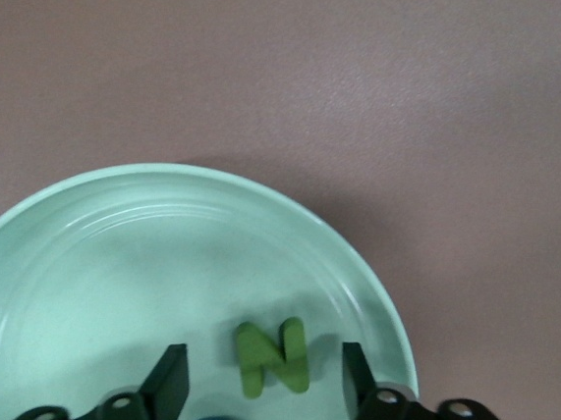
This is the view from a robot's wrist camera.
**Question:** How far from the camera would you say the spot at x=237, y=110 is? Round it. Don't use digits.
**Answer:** sixteen centimetres

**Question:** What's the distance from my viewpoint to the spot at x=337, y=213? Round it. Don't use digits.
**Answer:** sixteen centimetres

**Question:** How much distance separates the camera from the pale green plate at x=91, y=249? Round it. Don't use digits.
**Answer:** sixteen centimetres

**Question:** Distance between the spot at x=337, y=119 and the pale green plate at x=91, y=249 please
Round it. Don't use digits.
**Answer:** twelve centimetres

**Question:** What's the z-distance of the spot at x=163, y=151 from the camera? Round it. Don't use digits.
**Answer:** sixteen centimetres

